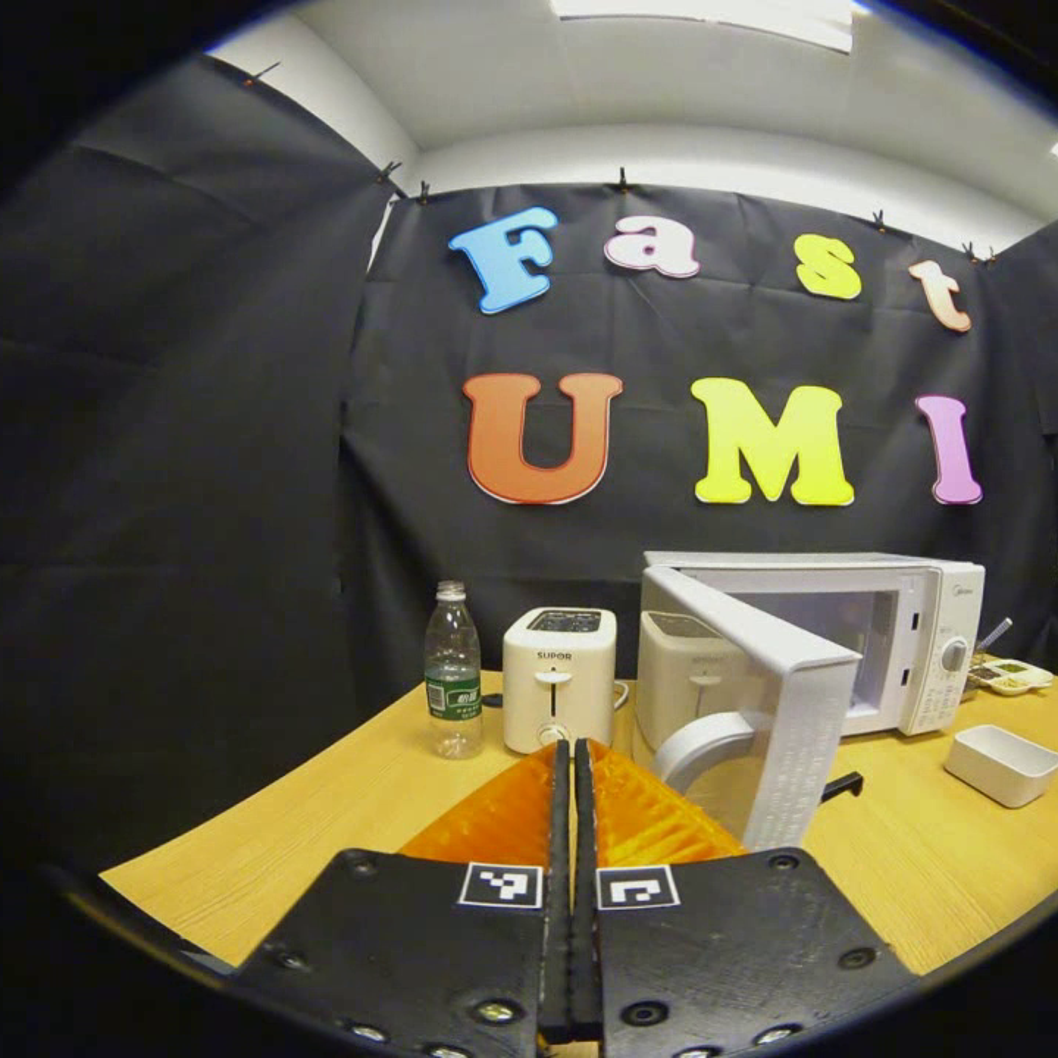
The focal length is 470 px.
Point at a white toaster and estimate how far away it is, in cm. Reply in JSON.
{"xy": [562, 641], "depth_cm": 45.0}
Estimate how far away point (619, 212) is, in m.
0.865
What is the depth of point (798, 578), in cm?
42.8
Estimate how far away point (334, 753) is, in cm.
38.7
